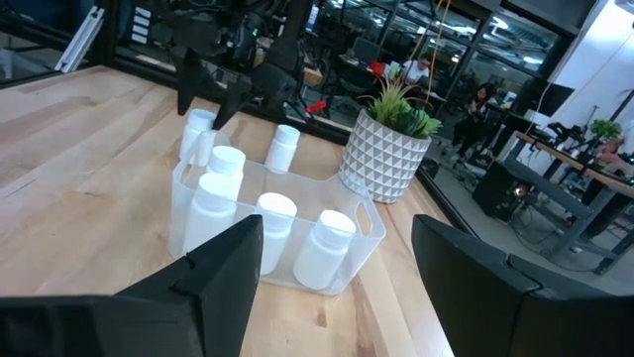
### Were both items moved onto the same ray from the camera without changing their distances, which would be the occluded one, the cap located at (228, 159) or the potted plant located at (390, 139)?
the potted plant

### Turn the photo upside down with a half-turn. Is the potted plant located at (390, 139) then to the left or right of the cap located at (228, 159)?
left

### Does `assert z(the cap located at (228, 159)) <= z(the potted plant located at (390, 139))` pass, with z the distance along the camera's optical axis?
yes

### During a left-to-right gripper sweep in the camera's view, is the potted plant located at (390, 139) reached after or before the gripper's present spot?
after

